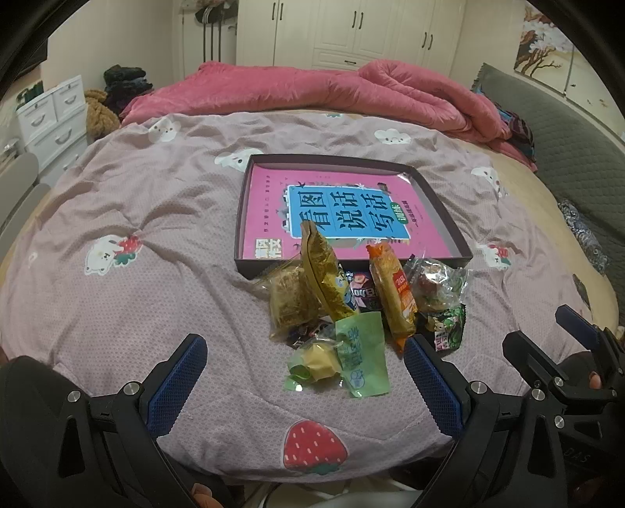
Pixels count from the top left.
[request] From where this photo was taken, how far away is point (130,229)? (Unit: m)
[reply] Looks like 0.277m.
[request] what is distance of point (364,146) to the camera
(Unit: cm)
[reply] 46.6cm from the camera.
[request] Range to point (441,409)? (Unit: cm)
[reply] 6.7cm or so.
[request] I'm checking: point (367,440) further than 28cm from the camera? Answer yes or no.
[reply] no
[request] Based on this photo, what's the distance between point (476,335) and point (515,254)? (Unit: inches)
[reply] ~10.1in
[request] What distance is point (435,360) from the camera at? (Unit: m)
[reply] The depth is 0.084m.
